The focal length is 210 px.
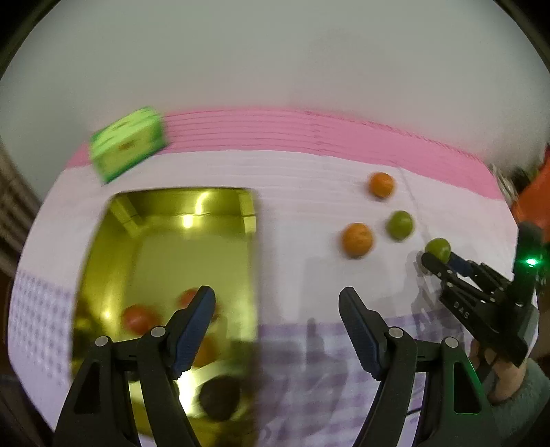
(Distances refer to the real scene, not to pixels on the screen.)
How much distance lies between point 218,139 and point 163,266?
22.8 centimetres

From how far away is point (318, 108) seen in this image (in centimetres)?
38.2

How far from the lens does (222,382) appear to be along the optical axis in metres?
0.151

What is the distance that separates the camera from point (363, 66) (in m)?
0.288

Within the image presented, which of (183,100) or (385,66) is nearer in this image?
(385,66)

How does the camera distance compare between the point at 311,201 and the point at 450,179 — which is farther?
the point at 450,179

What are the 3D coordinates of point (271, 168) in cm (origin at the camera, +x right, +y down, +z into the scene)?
(-0.7, -9.1, 29.1)

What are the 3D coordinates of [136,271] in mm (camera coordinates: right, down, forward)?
(-155, 43, 195)

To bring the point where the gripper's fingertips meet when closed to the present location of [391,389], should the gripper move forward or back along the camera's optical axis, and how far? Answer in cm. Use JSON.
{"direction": "back", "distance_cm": 8.7}

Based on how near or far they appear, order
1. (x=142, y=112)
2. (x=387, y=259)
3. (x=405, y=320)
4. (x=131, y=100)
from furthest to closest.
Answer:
(x=131, y=100) > (x=142, y=112) > (x=387, y=259) > (x=405, y=320)

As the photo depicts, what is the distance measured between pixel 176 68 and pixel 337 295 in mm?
469

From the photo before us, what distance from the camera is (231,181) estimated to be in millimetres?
274

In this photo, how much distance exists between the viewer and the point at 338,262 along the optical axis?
0.224 metres

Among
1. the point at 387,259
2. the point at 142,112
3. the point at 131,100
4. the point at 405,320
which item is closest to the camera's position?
the point at 405,320

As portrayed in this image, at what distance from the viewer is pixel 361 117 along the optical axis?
1.281 feet

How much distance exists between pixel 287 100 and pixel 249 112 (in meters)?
0.081

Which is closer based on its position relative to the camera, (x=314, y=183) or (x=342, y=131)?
(x=314, y=183)

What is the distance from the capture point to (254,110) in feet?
1.234

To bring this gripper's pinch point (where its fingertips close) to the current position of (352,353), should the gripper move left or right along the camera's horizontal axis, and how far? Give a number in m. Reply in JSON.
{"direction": "right", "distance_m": 0.074}

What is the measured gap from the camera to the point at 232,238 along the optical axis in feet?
0.745

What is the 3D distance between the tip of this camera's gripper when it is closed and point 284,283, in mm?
78

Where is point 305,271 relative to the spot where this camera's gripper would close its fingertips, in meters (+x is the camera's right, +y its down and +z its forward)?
(0.030, 0.006, 0.084)

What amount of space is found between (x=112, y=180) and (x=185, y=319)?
0.320 m

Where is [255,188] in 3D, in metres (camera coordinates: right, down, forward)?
(-0.026, -0.058, 0.270)

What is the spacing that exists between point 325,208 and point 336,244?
51 millimetres

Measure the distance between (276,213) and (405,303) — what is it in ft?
0.620

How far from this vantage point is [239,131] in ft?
1.103
